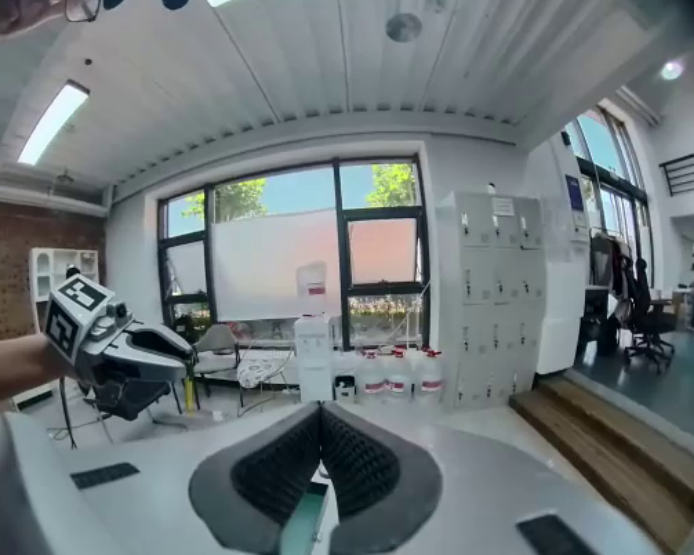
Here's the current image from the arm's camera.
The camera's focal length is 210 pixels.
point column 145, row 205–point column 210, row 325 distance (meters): 2.13
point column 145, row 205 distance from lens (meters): 2.22
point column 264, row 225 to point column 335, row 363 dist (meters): 1.90
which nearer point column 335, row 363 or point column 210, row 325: point column 335, row 363
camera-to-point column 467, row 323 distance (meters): 1.67
